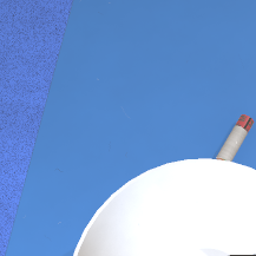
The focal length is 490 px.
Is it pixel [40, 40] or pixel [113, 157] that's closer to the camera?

Closer: pixel [113, 157]

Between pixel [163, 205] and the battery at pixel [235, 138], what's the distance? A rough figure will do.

Somewhere around 0.09m.

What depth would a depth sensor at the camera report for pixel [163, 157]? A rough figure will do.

Estimated at 0.47m.

